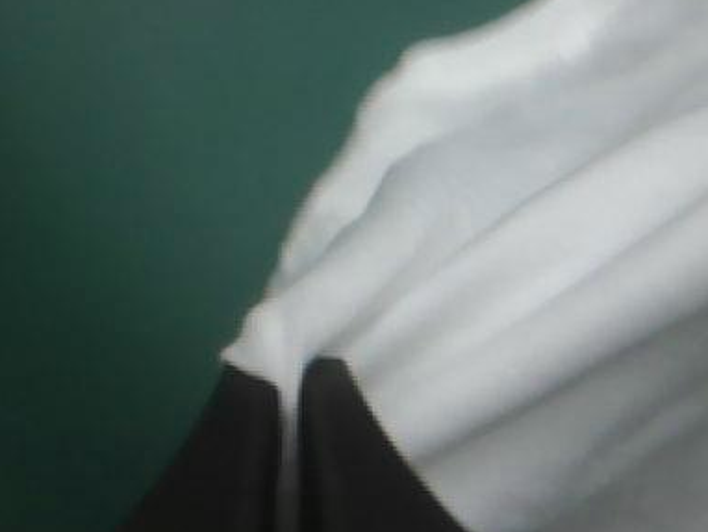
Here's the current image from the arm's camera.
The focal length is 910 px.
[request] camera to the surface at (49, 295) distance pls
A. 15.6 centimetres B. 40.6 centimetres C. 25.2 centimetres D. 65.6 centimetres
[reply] B
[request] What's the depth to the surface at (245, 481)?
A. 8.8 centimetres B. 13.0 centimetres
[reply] A
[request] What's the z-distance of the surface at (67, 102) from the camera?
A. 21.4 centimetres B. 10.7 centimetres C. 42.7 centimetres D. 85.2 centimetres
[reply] C
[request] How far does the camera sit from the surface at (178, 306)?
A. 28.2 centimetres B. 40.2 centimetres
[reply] B
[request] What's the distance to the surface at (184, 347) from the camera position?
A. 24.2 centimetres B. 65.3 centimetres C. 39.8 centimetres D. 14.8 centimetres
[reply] C
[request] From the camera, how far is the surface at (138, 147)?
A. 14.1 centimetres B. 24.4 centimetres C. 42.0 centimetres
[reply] C
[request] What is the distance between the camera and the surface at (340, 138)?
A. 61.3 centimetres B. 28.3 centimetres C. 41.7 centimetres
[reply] C
